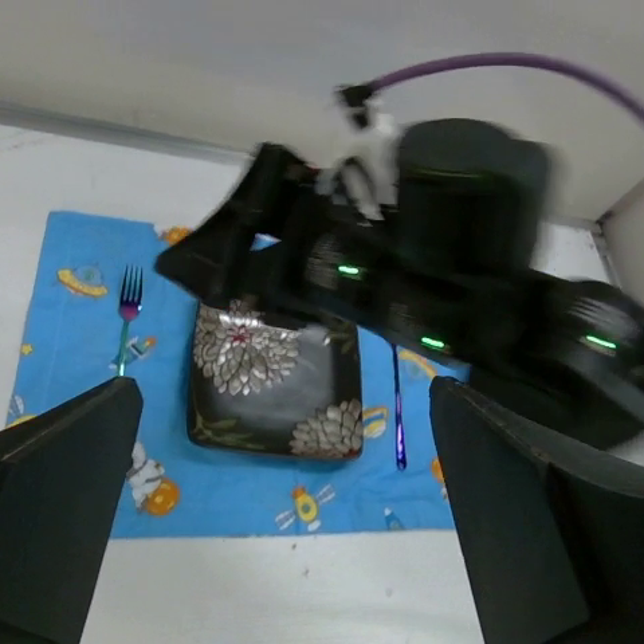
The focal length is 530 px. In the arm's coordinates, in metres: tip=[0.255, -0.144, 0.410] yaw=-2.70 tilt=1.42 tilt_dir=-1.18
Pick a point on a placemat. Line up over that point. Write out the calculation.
Placemat: pixel (185, 490)
Going straight down, the gripper lands at: (163, 555)
Error right in the picture ≈ 0.014 m
Error up in the picture ≈ 0.060 m
Picture right, in the arm's axes = (cos(yaw), sin(yaw)) = (cos(-2.70), sin(-2.70)) = (-0.904, -0.427)
Picture up, in the arm's axes = (-sin(yaw), cos(yaw)) = (0.427, -0.904)
Move = error right × picture right + error up × picture up = 0.014 × (-0.904, -0.427) + 0.060 × (0.427, -0.904) = (0.013, -0.060) m
New position = tip + move = (0.255, -0.144) + (0.013, -0.060) = (0.268, -0.204) m
Length of the move = √(0.013² + (-0.060)²) = 0.061 m
Lined up to begin with (within 0.02 m)? 0.061 ≥ 0.02, so no
